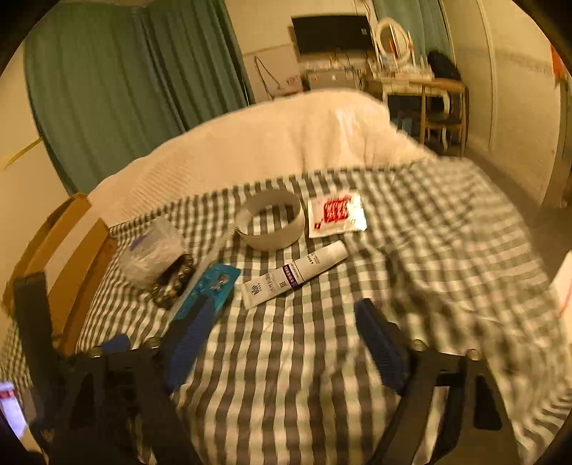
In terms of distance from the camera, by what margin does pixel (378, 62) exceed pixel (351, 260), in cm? Roughly 118.1 cm
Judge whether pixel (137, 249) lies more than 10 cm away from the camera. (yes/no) Yes
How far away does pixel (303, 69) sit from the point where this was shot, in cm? Roughly 160.9 cm
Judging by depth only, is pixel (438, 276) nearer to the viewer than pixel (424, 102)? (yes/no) Yes
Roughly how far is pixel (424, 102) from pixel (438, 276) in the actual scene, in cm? Roughly 152.1 cm
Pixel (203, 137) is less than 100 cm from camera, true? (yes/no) Yes
